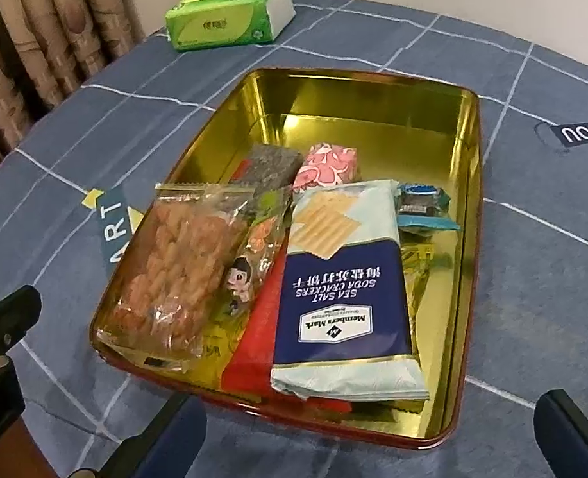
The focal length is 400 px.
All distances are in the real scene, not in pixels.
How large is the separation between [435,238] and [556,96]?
23.7 cm

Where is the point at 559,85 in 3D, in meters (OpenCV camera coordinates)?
(0.265, -0.172, 0.322)

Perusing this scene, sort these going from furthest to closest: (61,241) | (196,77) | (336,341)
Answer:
(196,77) > (61,241) > (336,341)

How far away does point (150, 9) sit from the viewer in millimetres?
761

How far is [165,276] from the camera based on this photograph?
0.18 m

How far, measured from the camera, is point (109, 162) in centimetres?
33.3

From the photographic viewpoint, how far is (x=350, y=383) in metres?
0.14

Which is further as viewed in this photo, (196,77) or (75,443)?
(196,77)

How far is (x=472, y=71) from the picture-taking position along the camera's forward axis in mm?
342

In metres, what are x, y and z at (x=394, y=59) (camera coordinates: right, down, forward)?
(0.095, -0.186, 0.367)

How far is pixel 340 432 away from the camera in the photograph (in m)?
0.14

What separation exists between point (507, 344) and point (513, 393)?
2.9cm

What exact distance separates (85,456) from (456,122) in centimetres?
33.7

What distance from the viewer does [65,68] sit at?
744mm

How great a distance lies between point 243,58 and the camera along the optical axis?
1.334ft

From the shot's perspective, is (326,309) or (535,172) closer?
(326,309)

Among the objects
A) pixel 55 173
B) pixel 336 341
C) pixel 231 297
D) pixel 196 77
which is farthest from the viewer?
pixel 196 77

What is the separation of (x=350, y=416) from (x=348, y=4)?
1.687 ft

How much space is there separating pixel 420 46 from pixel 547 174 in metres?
0.21

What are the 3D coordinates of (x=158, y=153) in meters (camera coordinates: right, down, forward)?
(-0.119, -0.074, 0.324)

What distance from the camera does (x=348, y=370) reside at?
0.14m

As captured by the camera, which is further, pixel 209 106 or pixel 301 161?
pixel 209 106

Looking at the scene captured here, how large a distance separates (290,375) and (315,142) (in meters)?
0.20
